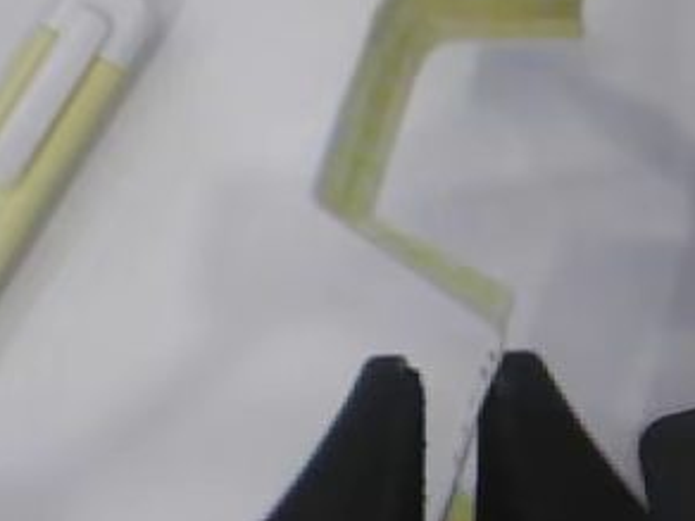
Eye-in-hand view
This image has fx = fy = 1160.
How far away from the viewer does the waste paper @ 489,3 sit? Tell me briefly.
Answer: That's 0.20 meters.
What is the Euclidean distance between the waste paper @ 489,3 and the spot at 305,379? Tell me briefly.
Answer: Around 0.07 meters, point to point.
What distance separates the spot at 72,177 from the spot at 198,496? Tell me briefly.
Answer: About 0.06 meters apart.
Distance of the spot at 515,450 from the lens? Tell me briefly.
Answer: Depth: 0.10 meters.
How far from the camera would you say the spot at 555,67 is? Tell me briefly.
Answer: It's about 0.20 meters away.
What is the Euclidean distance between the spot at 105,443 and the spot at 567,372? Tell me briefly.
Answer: Close to 0.08 meters.
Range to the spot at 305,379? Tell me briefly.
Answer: Roughly 0.20 meters.
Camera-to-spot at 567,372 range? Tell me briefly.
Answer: Close to 0.20 meters.
